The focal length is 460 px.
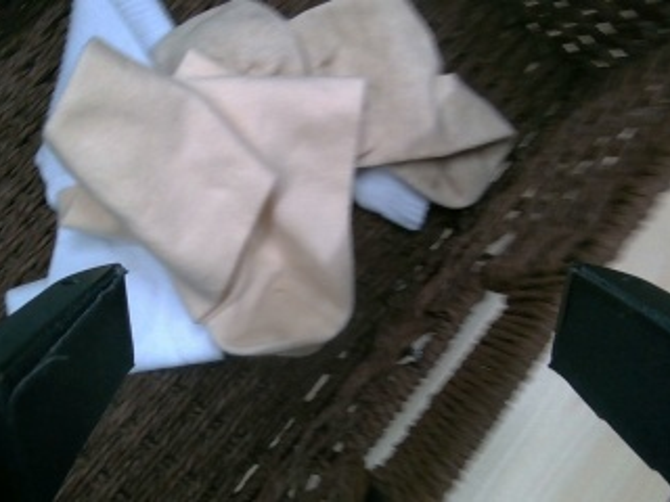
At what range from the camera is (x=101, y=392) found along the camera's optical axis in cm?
7.7

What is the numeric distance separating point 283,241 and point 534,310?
0.360ft

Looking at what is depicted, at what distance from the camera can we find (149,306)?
0.643ft

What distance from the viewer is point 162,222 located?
0.161 metres

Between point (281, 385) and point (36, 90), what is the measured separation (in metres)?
0.185

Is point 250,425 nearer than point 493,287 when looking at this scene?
No

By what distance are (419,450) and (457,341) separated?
0.148 feet

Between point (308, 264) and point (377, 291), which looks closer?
point (308, 264)

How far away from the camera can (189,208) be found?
165mm

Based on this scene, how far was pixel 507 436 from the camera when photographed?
0.240 m

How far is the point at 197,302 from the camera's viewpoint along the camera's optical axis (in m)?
0.183

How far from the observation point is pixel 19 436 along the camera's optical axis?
0.179 feet

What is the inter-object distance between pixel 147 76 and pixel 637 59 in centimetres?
21.1

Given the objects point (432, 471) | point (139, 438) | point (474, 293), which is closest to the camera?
point (432, 471)

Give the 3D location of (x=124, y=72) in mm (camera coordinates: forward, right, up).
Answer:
(154, -74, 63)

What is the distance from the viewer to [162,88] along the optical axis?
15.9 centimetres

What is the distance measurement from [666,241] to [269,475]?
0.250 metres

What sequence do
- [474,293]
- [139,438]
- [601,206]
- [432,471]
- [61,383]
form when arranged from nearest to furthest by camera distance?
[61,383] < [432,471] < [601,206] < [474,293] < [139,438]

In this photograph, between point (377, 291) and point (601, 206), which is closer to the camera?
point (601, 206)

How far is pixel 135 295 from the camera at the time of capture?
196 mm

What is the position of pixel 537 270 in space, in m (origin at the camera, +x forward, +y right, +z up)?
(0.145, 0.062, -0.006)

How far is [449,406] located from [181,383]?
0.427 ft

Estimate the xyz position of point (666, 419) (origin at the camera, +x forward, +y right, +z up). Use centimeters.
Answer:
(7.3, 5.0, -2.6)
